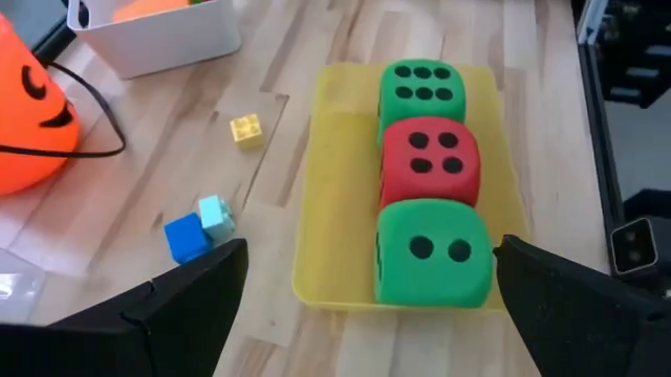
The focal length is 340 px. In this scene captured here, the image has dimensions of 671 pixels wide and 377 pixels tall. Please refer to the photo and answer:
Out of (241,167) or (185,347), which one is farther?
(241,167)

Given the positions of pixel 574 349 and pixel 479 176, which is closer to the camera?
pixel 574 349

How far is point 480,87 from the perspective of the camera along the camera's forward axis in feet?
1.146

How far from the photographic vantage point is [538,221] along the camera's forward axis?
34.2 centimetres

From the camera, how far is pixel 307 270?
325mm

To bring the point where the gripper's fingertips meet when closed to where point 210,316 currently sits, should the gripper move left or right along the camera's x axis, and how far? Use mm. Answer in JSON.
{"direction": "left", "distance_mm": 41}

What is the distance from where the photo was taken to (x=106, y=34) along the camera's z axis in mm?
404

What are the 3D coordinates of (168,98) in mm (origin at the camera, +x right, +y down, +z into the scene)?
(-224, -122, 445)

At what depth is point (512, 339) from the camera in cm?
29.0

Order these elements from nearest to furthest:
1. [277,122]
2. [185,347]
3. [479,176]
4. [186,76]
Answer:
[185,347] → [479,176] → [277,122] → [186,76]

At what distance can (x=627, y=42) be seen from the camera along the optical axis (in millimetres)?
547

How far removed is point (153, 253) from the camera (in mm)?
340

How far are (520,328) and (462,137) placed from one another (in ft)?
0.733

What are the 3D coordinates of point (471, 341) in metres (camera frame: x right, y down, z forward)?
(0.114, 0.129, 0.290)

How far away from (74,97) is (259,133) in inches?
11.04

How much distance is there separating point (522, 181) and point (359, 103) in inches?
8.09

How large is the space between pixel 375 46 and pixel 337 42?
5.6cm

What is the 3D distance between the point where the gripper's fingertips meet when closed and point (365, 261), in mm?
224

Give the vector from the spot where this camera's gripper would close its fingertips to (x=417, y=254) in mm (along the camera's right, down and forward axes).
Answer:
(46, 26, 132)

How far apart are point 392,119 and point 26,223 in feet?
1.323

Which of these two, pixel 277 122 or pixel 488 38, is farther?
pixel 488 38

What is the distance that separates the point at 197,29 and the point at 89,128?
185 mm

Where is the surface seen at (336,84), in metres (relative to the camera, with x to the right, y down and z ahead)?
(-0.003, -0.124, 0.393)

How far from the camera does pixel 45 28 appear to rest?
1.659 ft

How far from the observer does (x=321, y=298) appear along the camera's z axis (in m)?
0.312

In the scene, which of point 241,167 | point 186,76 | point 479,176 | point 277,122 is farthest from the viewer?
point 186,76

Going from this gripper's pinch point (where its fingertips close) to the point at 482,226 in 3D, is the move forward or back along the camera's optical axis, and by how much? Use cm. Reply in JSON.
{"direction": "forward", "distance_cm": 14.1}
